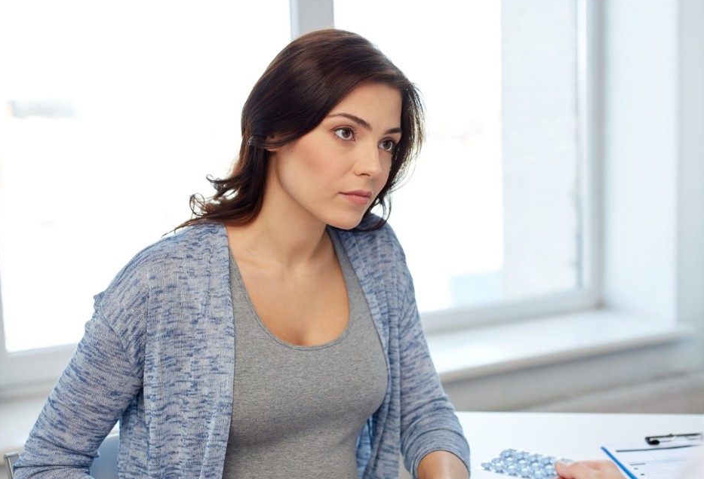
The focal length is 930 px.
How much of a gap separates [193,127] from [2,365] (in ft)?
2.51

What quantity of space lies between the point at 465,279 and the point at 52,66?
54.7 inches

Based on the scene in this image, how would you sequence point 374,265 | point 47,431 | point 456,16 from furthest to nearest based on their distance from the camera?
1. point 456,16
2. point 374,265
3. point 47,431

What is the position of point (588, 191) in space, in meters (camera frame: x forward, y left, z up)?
(3.17, -0.82, 0.17)

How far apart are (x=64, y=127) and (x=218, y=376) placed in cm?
122

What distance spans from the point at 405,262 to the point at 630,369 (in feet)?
4.88

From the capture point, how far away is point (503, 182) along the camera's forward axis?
10.1ft

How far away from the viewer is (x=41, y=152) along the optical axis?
2.38m

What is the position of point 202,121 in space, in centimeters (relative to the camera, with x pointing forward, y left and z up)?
(254, 40, 31)

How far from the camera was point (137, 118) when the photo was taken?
8.12 feet

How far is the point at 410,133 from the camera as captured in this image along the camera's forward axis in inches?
66.3

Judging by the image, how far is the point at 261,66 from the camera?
8.54ft

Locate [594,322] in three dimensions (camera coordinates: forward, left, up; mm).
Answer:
(3051, -808, -276)

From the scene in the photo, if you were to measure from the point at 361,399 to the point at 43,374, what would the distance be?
3.85 feet

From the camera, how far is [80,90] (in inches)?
94.9

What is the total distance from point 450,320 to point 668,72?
41.1 inches

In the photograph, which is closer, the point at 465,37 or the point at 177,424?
the point at 177,424

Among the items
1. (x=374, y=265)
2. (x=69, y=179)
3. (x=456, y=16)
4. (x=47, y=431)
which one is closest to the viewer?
(x=47, y=431)

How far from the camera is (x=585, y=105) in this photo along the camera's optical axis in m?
3.15

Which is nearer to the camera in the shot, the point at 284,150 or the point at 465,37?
the point at 284,150

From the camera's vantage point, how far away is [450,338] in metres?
2.89

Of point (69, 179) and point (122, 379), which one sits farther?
point (69, 179)

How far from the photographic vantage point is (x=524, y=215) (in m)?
3.12
